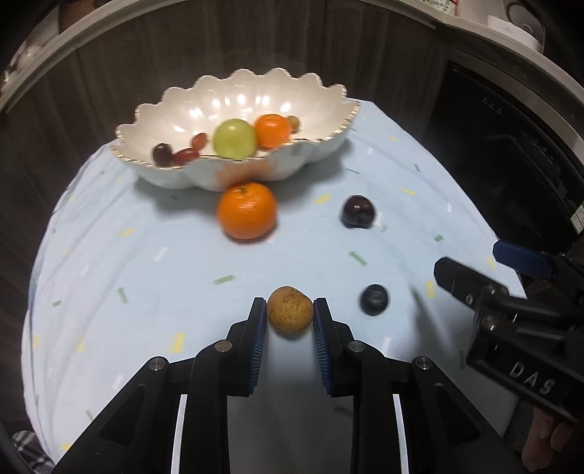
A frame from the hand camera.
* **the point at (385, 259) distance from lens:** 17.0 centimeters
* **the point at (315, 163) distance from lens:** 23.6 centimeters
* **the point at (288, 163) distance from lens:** 16.6 centimeters
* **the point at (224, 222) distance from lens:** 16.4 centimeters
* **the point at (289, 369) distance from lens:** 12.5 centimeters
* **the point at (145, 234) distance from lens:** 17.9 centimeters
